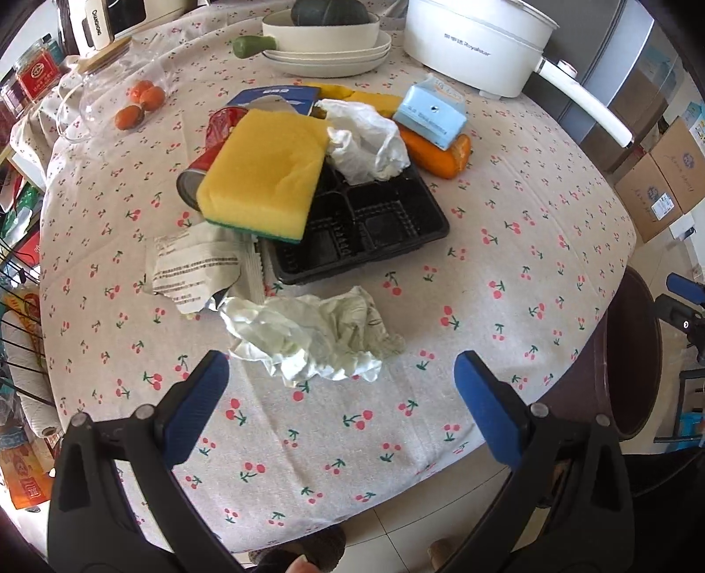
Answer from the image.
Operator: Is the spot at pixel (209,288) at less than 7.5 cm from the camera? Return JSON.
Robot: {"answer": false}
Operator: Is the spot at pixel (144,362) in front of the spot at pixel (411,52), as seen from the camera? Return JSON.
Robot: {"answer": true}
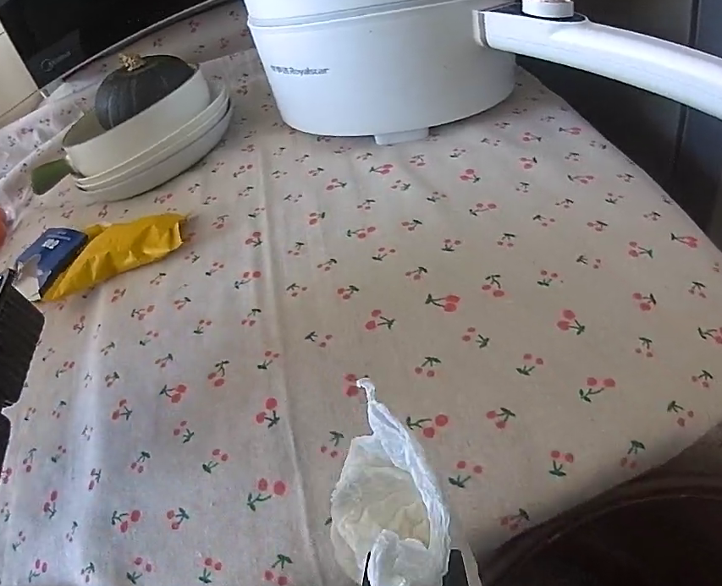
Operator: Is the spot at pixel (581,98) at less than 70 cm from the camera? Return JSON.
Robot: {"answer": true}
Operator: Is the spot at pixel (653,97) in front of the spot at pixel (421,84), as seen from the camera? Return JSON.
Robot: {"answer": false}
